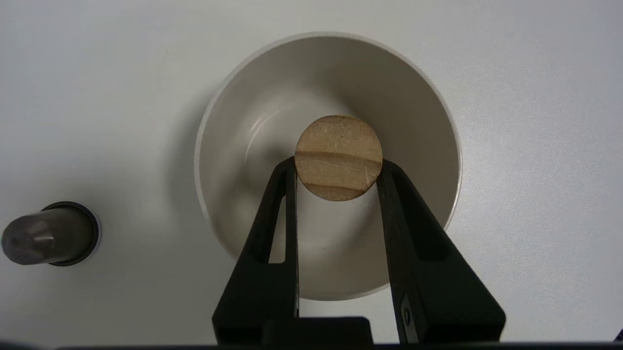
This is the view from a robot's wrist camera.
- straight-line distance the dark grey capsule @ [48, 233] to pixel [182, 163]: 7.3 centimeters
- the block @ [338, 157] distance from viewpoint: 11.8 centimeters
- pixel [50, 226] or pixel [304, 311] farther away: pixel [304, 311]
